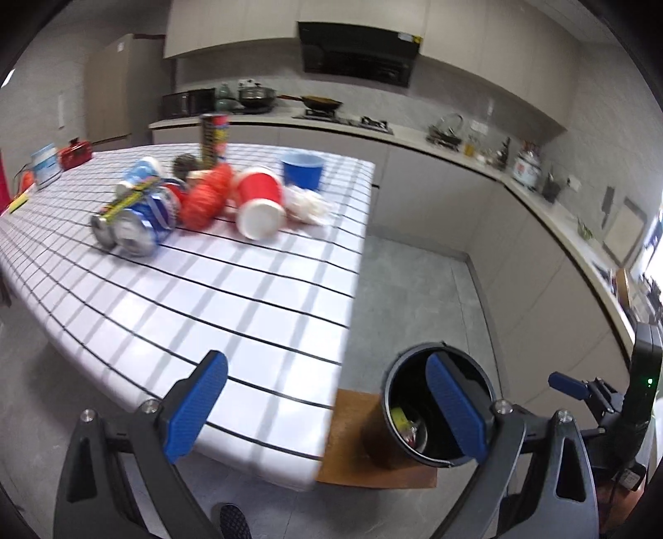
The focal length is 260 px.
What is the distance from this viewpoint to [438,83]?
1.30 m

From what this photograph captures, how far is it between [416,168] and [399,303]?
0.88 meters

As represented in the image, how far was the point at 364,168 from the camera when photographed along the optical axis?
0.52 m

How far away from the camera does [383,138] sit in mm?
1361

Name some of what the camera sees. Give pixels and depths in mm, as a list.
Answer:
- tall printed tube (214, 135): 317 mm
- worktop (232, 290): 213 mm
- white wad (311, 205): 293 mm
- red cup (259, 203): 244 mm
- upright blue cup (301, 168): 349 mm

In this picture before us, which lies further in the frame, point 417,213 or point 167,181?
point 417,213

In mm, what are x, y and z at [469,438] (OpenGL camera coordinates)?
(48, -52, -63)

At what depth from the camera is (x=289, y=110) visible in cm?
160.6

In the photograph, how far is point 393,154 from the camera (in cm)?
143.7

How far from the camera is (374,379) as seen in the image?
108.8 centimetres

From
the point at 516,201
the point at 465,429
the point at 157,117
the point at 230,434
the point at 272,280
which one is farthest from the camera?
the point at 157,117

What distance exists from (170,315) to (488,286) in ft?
5.41

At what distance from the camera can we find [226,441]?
0.425ft

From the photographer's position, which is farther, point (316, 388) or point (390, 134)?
point (390, 134)

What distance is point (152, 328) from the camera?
6.75 inches

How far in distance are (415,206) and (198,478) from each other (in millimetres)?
1974

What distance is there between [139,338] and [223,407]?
3.62 inches

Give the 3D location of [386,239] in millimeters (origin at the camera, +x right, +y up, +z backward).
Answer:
(484, 346, -1923)
